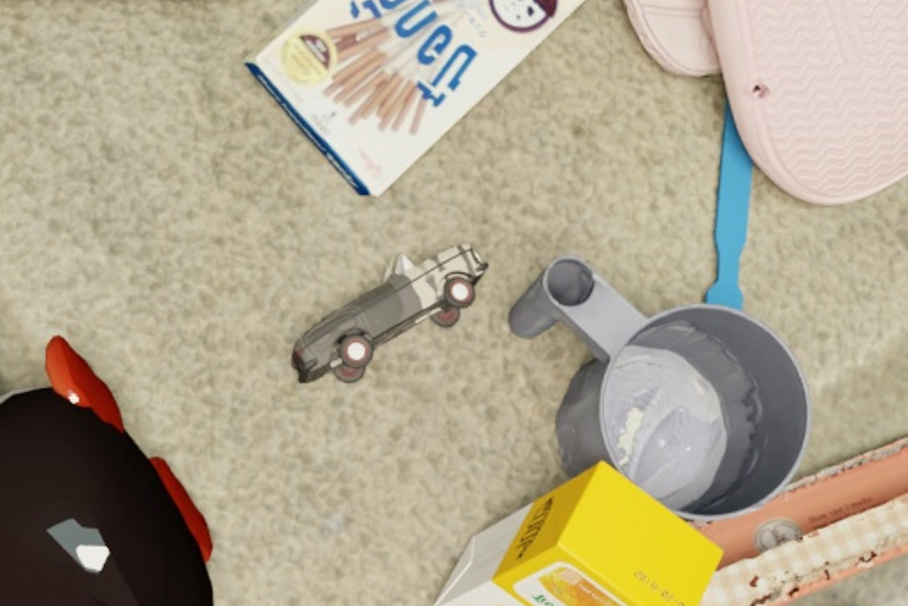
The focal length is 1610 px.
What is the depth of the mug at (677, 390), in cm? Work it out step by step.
Edges: (509, 323), (807, 440)
Real size ≈ 13.2 cm
Size in the image = √((807 − 509)² + (440 − 323)²) = 320 px
Distance from the camera = focal length × real size / size in the image = 1610 × 13.2 / 320 = 66.4 cm
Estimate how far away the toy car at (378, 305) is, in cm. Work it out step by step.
Edges: (295, 372), (487, 262)
Real size ≈ 9.5 cm
Size in the image = √((487 − 295)² + (372 − 262)²) = 221 px
Distance from the camera = focal length × real size / size in the image = 1610 × 9.5 / 221 = 69.2 cm
